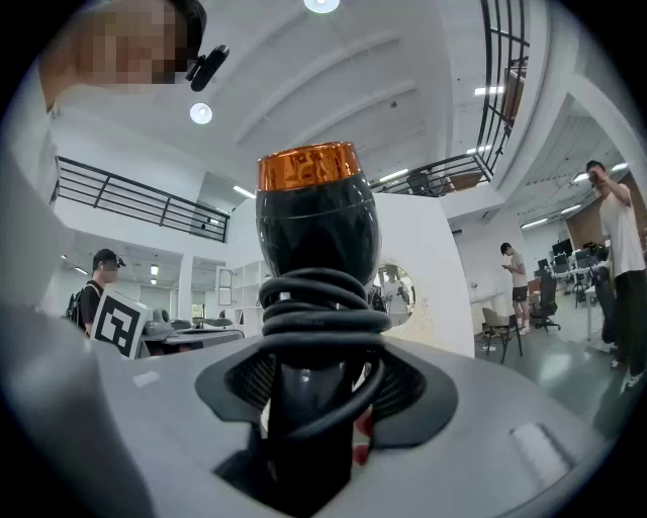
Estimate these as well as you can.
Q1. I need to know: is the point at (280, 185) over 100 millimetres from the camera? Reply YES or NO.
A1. NO

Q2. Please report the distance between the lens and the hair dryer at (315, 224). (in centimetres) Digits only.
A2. 8.0

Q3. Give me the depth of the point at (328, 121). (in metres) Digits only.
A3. 3.753

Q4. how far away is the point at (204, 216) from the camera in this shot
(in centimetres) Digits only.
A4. 339.4

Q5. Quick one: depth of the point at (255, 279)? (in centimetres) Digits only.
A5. 202.9

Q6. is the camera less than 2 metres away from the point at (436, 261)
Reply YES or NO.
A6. YES

